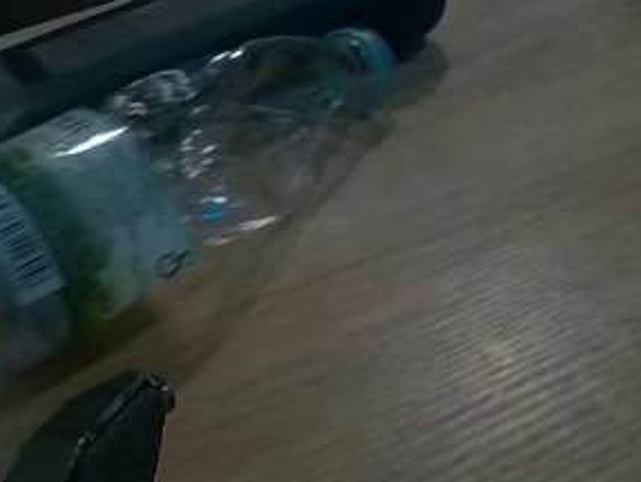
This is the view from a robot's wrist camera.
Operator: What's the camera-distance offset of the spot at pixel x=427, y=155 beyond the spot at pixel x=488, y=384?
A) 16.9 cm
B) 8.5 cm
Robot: B
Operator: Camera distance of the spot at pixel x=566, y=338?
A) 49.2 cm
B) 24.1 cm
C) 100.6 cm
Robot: B
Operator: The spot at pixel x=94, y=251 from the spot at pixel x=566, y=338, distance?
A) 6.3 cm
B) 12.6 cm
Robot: B
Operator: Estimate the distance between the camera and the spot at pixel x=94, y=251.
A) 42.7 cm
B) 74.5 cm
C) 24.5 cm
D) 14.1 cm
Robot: C
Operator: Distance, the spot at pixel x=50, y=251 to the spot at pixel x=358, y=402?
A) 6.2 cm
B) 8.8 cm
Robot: B
